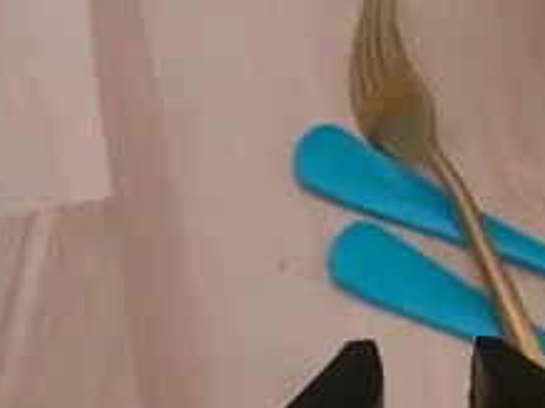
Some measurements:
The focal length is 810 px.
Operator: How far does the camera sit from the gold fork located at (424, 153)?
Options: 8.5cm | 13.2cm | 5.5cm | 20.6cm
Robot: 20.6cm
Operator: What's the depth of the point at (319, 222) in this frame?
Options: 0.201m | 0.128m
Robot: 0.201m
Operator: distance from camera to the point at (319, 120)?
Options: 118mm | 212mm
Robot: 212mm
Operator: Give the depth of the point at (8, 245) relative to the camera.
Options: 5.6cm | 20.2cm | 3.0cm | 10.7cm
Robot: 20.2cm
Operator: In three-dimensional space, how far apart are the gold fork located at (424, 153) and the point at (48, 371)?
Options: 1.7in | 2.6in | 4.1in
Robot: 4.1in
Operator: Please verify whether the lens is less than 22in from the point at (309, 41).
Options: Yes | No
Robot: Yes
